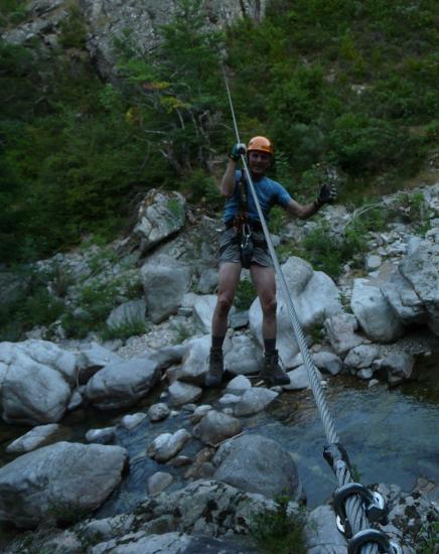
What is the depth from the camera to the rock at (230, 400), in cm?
582.0
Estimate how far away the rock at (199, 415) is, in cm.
565.2
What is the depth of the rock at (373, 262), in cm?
794.9
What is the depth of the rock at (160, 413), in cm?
589.5
